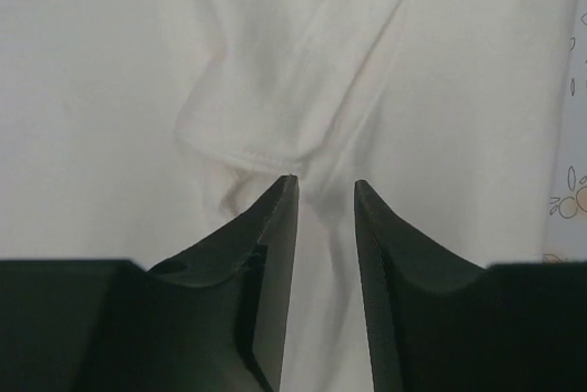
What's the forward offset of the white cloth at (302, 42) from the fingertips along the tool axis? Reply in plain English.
Moving straight along its axis, the tool tip reaches the level of the white cloth at (302, 42) after 6.5 cm.
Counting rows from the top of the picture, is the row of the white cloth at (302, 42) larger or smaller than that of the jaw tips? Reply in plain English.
The row number is smaller for the white cloth at (302, 42).
